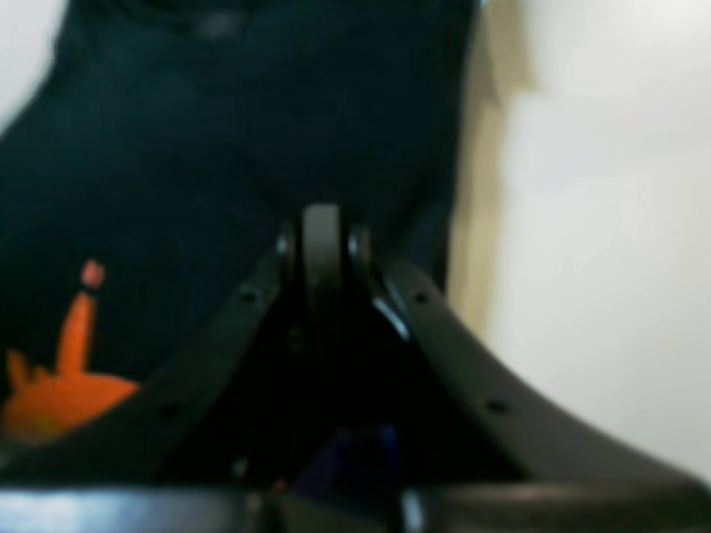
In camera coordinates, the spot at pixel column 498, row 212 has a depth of 14.7 centimeters.
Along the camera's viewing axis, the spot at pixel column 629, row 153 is 14.5 centimeters out.
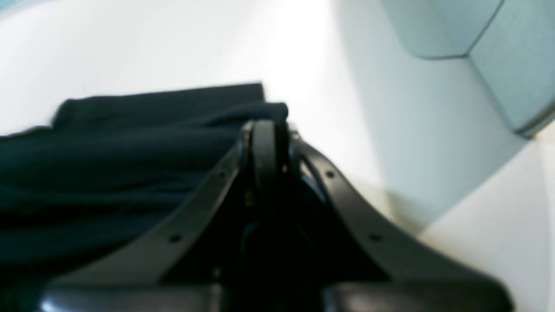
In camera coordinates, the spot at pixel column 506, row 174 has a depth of 20.0 centimeters.
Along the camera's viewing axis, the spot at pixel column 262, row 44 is 27.9 centimeters out.
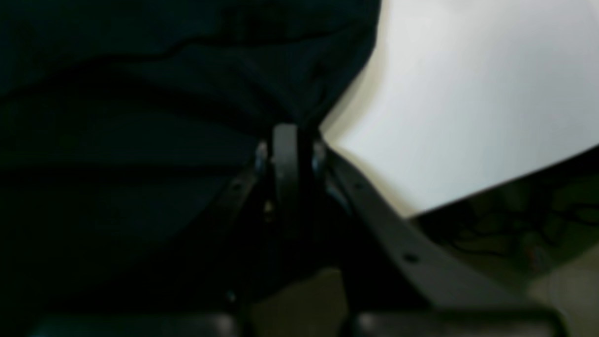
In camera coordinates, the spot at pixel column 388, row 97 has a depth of 12.8 centimeters.
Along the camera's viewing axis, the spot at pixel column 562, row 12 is 14.5 centimeters out.
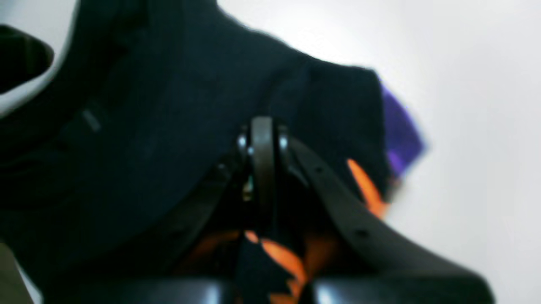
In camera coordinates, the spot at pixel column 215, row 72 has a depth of 16.5 centimeters.
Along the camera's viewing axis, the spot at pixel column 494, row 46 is 16.6 centimeters out.
